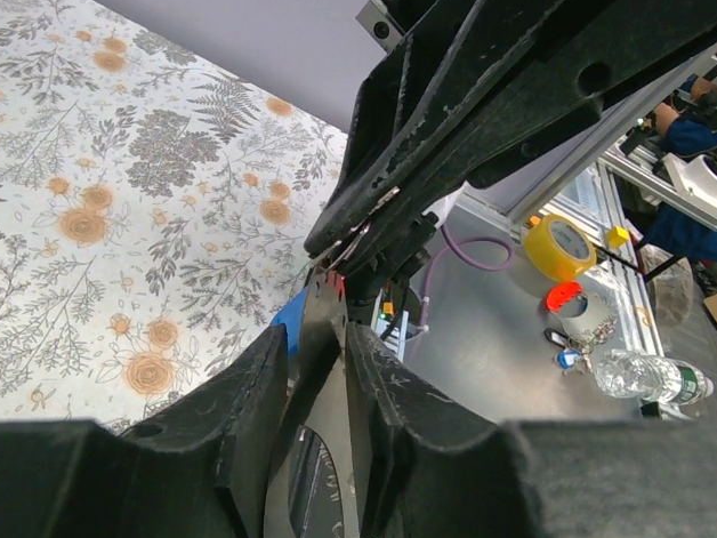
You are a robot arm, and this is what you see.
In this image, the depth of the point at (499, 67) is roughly 0.122 m.
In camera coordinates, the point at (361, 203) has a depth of 0.126 m.
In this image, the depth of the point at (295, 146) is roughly 0.699 m.
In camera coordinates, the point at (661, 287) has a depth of 2.114 m.
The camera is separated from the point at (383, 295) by 0.608 m.
